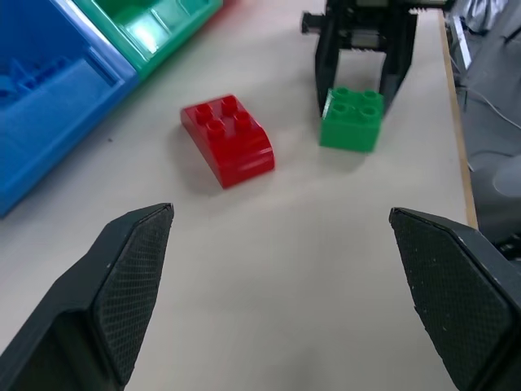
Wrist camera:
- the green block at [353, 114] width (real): 0.033 m
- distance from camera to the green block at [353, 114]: 0.184 m
